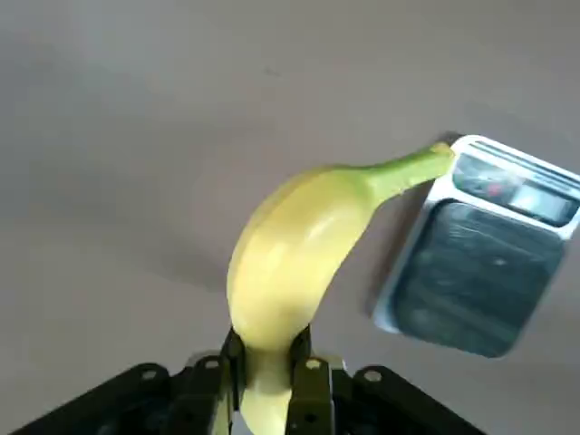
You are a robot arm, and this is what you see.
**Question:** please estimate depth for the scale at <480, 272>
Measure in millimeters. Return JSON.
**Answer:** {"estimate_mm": 336}

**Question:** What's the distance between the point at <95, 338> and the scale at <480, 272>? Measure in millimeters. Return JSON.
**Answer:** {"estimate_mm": 390}

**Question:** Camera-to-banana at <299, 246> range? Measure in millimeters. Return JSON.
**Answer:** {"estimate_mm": 119}

